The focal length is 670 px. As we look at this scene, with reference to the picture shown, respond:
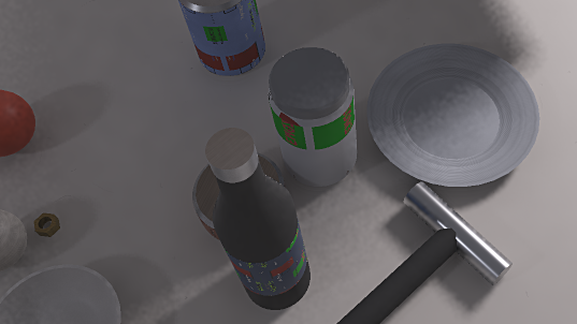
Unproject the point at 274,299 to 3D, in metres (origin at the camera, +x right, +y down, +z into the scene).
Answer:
(-0.011, 0.116, 0.578)

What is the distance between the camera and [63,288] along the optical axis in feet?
2.051

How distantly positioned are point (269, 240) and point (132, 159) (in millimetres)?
267

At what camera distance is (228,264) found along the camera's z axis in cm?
63.0

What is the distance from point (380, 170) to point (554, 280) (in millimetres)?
191

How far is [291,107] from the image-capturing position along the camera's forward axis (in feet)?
1.790

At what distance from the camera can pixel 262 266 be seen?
510 millimetres

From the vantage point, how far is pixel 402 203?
63.8cm

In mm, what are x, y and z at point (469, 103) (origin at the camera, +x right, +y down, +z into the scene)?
(187, -60, 680)

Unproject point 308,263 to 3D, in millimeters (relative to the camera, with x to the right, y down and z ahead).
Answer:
(19, 92, 620)

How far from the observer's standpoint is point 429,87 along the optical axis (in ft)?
2.280

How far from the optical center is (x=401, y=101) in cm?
68.7

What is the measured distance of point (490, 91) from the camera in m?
0.682

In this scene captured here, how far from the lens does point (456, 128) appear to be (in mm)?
667
